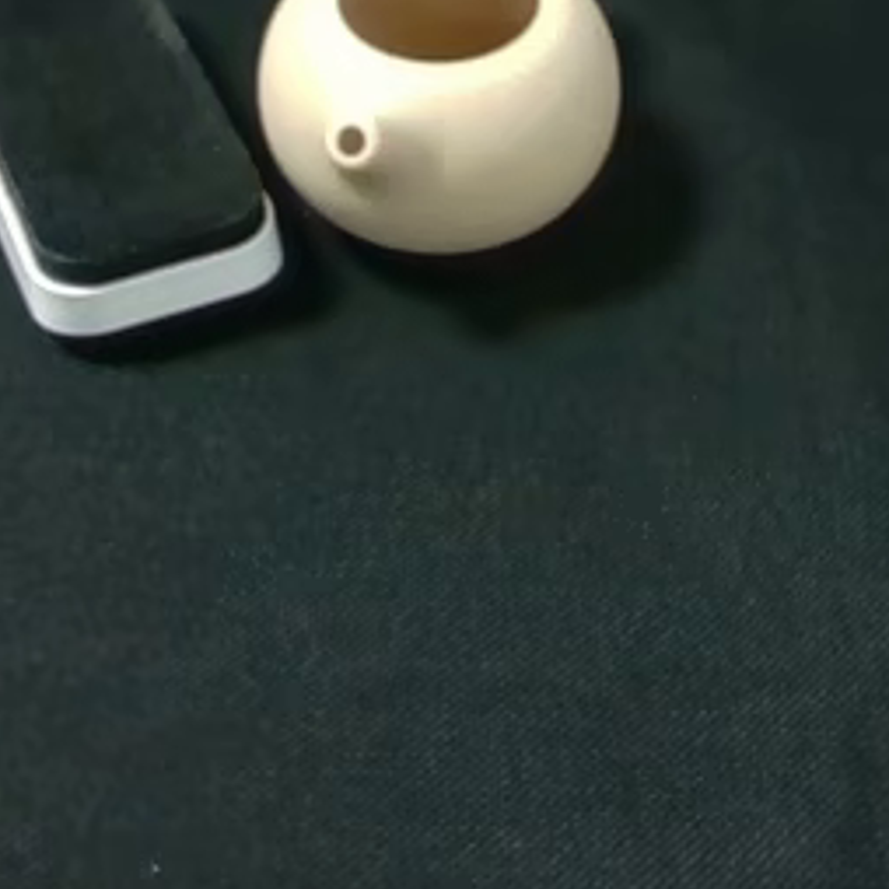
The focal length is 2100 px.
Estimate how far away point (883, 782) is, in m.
0.421
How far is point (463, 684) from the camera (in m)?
0.434
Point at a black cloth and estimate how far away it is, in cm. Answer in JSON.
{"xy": [866, 649], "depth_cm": 44.3}
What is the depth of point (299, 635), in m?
0.442
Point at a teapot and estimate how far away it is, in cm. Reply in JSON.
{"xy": [439, 75], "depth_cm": 47.6}
